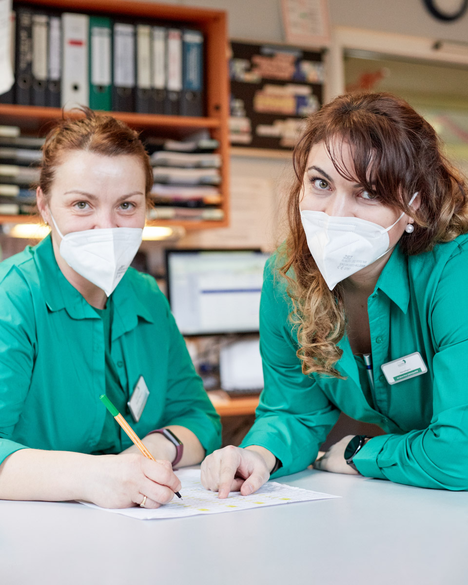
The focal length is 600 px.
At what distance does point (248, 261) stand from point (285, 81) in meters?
0.91

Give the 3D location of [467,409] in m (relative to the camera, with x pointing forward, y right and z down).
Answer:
(0.97, 0.37, 0.19)

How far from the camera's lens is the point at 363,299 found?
4.02 feet

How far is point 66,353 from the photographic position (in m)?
1.16

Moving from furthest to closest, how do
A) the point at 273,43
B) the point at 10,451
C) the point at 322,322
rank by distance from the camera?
1. the point at 273,43
2. the point at 322,322
3. the point at 10,451

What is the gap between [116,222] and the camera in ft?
4.00

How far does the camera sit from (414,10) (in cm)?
304

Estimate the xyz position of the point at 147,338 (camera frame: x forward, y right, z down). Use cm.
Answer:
(131, -19, 10)

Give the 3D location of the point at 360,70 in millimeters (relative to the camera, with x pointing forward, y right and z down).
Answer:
(3045, 641, -1119)

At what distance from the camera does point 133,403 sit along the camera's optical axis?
4.05 ft

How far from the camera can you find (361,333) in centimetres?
122

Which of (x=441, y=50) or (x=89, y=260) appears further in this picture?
(x=441, y=50)

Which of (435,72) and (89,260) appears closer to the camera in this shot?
(89,260)

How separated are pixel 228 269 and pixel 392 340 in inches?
56.9

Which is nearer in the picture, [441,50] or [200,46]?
[200,46]

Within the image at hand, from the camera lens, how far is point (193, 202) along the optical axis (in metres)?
2.35

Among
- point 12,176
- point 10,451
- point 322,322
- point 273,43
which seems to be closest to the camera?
point 10,451

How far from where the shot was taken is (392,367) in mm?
1112

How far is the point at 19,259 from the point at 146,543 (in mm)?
683

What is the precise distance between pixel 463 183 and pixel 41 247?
0.84 m

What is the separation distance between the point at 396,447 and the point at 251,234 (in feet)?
6.06

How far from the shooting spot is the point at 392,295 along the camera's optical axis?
43.6 inches

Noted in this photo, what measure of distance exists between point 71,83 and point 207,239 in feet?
2.84
